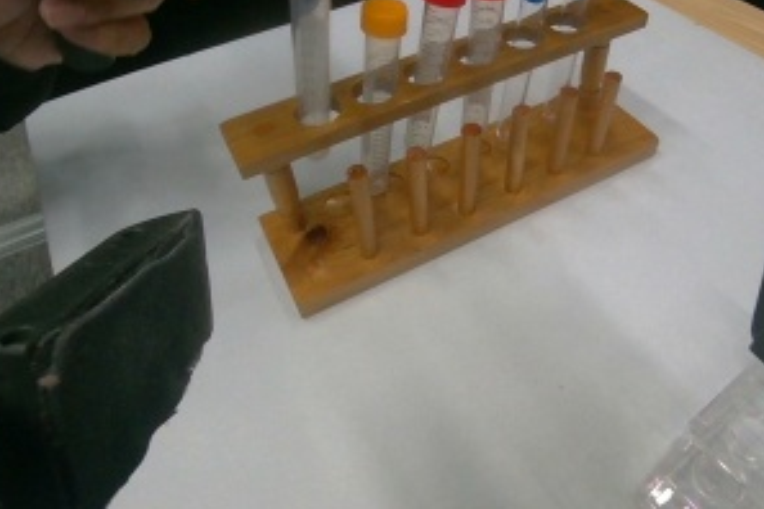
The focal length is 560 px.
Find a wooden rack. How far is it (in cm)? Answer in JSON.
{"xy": [351, 237], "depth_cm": 30.4}
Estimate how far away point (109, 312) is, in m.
0.062
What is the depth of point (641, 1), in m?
0.491
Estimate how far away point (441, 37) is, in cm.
26.6
